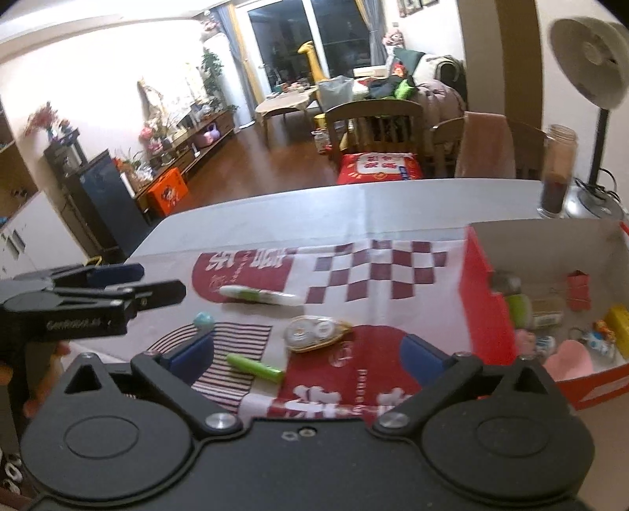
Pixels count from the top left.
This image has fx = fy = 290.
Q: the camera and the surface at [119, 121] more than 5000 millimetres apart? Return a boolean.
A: false
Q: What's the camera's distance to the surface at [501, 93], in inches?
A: 55.3 inches or so.
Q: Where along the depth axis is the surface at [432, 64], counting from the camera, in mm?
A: Depth: 1490 millimetres.
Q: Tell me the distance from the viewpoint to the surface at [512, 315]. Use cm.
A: About 27.2 centimetres.
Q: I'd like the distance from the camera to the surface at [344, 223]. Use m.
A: Its depth is about 0.534 metres.
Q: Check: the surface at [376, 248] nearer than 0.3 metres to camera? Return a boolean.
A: false
